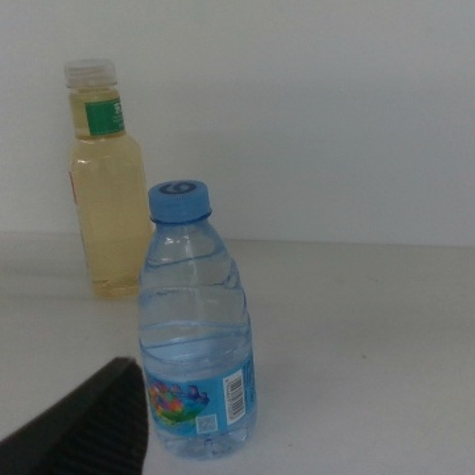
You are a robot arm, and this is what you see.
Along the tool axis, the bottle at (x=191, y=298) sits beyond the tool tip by 0.186 metres.
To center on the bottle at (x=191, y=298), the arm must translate left.
